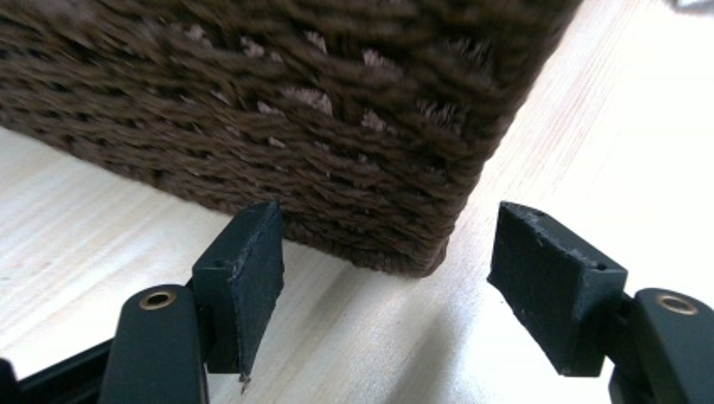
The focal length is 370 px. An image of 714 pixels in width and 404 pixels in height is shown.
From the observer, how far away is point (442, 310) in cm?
12.5

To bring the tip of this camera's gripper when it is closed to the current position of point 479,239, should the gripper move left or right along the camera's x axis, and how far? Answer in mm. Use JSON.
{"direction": "right", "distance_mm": 37}

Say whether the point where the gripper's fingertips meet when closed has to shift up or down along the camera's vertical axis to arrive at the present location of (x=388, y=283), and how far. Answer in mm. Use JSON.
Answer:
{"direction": "down", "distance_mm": 23}

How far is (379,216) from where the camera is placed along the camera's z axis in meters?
0.102

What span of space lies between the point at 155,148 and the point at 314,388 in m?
0.092

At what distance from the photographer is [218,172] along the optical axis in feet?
0.334

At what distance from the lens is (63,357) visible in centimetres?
11.3

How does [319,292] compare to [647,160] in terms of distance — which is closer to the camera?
[319,292]

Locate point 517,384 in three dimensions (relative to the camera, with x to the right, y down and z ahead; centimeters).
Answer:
(5.1, 5.7, 11.3)

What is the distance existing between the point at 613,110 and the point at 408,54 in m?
0.172

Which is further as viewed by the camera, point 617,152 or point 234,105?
point 617,152

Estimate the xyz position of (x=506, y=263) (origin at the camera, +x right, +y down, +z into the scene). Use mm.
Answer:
(37, 15, 89)

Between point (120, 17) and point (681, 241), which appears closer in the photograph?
point (120, 17)

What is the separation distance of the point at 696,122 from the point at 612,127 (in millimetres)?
44

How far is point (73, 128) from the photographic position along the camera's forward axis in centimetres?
12.8

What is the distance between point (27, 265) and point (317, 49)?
0.441ft

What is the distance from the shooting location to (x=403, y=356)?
11.7 cm

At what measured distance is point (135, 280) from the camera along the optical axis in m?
0.127

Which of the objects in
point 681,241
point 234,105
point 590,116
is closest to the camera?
point 234,105

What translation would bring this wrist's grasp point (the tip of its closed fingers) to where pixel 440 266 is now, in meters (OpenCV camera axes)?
(0.020, 0.017, 0.021)

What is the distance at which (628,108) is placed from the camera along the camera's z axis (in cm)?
18.2

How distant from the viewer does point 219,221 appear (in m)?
0.140

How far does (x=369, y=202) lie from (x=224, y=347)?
50mm

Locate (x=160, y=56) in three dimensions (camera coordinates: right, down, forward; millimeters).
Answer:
(-44, -33, 83)

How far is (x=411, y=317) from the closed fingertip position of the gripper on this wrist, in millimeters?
35

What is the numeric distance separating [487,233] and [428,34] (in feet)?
0.333

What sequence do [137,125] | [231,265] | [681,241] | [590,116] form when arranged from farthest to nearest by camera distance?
[590,116] → [681,241] → [137,125] → [231,265]
